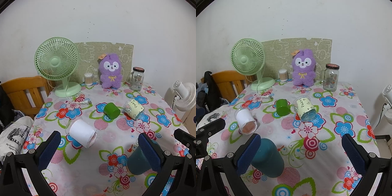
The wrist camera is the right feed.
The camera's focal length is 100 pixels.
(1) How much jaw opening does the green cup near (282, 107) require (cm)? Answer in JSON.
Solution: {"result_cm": 4.8}
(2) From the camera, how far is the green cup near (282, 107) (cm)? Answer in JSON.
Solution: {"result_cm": 34.6}
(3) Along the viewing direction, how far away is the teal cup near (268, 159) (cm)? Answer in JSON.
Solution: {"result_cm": 14.1}
